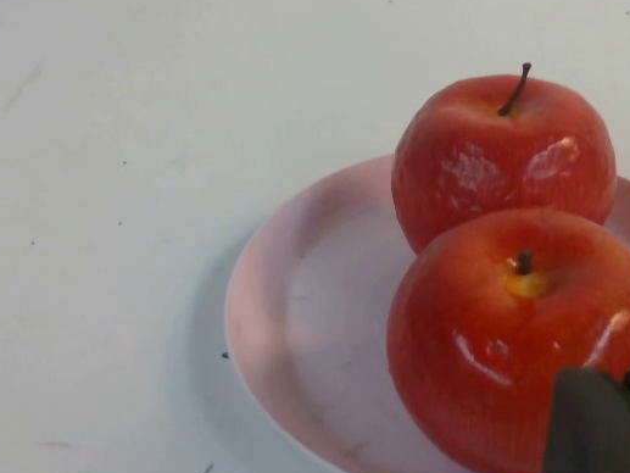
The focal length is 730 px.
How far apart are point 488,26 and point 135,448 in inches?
13.77

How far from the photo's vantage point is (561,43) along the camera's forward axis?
17.73 inches

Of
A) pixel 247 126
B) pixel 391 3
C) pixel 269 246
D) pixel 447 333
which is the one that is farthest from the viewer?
pixel 391 3

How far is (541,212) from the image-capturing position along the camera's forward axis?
0.22 m

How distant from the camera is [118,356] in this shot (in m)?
0.29

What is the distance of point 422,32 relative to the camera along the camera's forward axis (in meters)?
0.48

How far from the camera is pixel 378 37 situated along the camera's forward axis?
482 mm

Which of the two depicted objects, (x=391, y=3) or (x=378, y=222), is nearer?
(x=378, y=222)

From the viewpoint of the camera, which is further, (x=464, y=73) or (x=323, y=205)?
(x=464, y=73)

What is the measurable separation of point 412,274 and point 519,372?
48mm

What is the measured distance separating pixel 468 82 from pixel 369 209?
8.1 centimetres

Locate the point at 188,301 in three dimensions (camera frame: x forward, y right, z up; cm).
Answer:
(31.2, -5.4, -2.8)

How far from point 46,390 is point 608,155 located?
0.22 metres

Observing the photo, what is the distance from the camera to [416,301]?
0.21m

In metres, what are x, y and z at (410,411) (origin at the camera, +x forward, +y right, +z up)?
(0.217, 0.028, -0.052)

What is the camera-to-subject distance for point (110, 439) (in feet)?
0.86

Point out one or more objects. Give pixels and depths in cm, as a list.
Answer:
- pink plate [308, 330]: 28.8 cm

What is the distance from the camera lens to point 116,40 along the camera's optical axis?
1.688ft
